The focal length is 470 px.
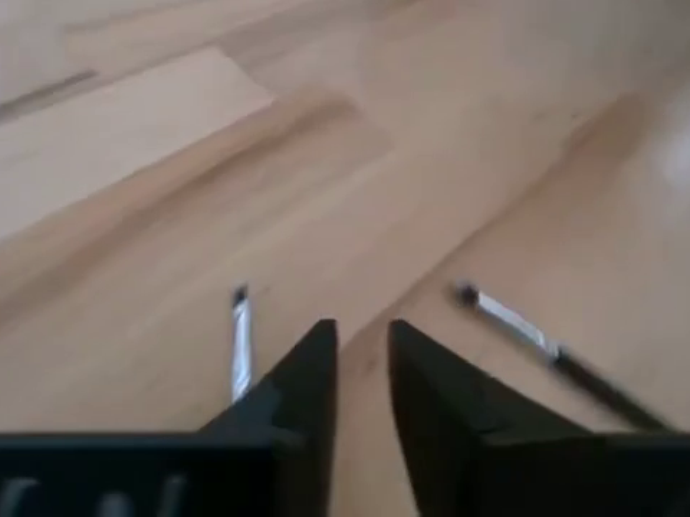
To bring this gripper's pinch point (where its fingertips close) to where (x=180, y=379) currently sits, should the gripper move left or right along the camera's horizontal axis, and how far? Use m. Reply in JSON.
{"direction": "left", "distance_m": 0.051}

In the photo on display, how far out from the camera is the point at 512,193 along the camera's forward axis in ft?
0.653

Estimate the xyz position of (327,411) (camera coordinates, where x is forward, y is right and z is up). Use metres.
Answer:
(0.073, -0.003, -0.024)

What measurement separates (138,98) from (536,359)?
0.578 feet

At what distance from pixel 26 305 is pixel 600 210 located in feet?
0.720

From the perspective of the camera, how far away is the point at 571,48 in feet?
0.880

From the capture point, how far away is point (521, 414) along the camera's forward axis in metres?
0.065

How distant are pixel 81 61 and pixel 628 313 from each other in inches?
9.28

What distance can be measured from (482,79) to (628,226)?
0.097 meters

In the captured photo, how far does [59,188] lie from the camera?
0.150m

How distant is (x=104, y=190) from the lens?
0.154 m

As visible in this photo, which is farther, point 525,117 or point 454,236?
point 525,117

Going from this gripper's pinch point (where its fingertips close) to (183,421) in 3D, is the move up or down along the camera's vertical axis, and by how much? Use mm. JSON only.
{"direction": "down", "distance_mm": 25}

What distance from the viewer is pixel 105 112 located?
171 millimetres

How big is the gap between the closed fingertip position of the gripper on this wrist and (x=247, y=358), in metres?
0.045

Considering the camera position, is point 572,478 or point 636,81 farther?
point 636,81

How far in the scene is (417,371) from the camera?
3.18 inches

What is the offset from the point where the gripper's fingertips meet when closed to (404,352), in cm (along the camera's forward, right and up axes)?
(-2.1, 0.7, 0.2)

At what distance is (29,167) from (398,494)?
0.516 feet

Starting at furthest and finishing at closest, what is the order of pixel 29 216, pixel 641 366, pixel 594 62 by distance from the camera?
1. pixel 594 62
2. pixel 641 366
3. pixel 29 216

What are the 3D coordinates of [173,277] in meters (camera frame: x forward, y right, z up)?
(0.145, -0.055, -0.006)

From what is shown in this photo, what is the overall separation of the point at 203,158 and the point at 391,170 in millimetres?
74

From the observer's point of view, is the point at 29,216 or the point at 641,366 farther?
the point at 641,366

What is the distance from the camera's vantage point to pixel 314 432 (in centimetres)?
6.1

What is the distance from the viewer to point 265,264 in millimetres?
155

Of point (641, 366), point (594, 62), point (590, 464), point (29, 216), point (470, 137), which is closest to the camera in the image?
point (590, 464)

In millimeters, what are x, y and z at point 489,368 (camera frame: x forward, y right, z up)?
(155, 47, -36)
